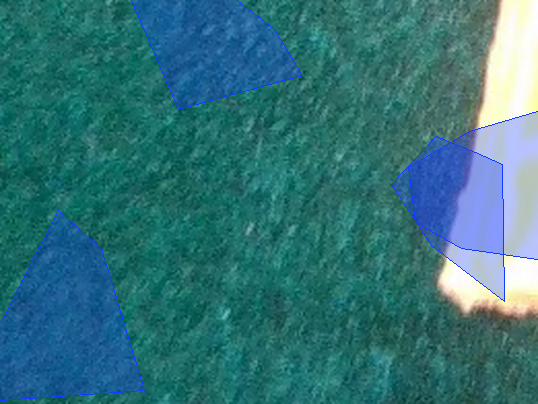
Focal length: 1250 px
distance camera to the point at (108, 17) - 267 mm
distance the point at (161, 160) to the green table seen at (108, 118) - 14 mm
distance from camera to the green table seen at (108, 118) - 269 mm
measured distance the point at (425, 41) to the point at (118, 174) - 71 mm
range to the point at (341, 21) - 259 mm
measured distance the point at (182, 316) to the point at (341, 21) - 71 mm
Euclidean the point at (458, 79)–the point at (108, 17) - 74 mm
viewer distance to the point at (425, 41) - 257 mm
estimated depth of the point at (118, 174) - 270 mm
